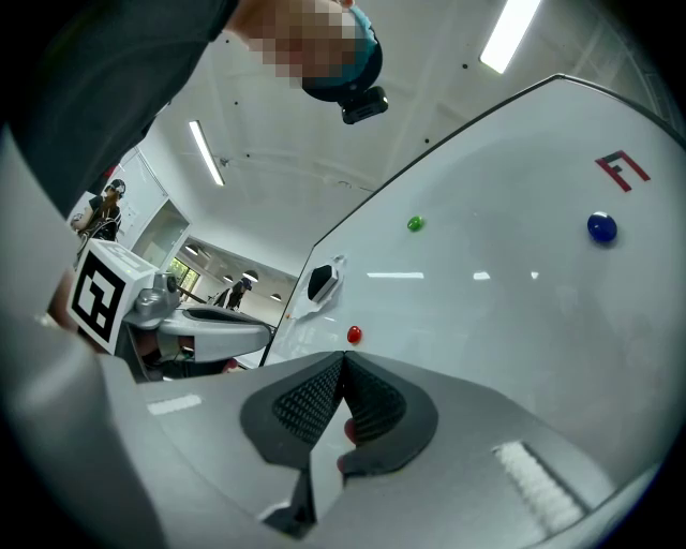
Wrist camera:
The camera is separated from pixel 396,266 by 27.1 cm.
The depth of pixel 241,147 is 241.5 cm.
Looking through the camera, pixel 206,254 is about 524.7 cm away.
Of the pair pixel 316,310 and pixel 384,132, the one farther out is pixel 384,132.
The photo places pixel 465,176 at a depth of 21.4 cm.
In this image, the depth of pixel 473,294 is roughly 14.3 cm.
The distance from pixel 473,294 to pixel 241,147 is 401.5 cm.
